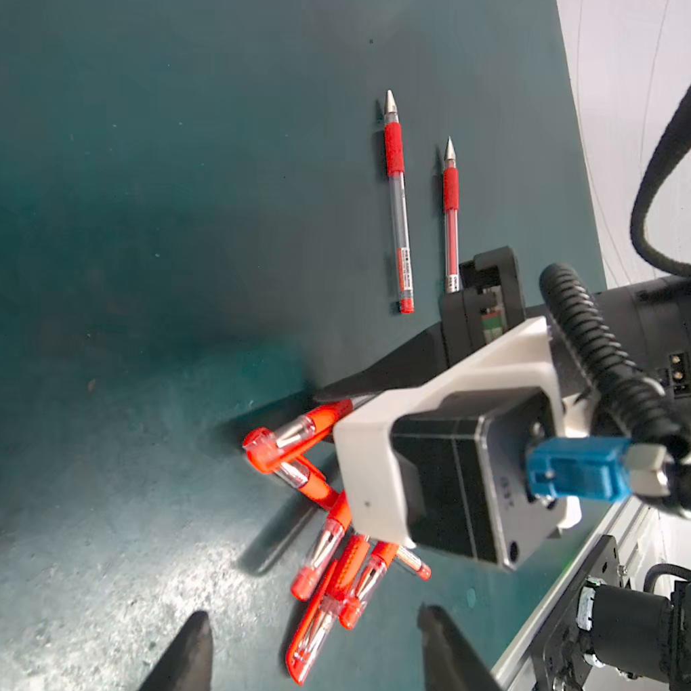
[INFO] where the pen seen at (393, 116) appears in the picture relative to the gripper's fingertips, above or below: above
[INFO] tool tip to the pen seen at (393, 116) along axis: 26.8cm
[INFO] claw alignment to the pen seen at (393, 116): right by 4.9cm, up by 9.8cm
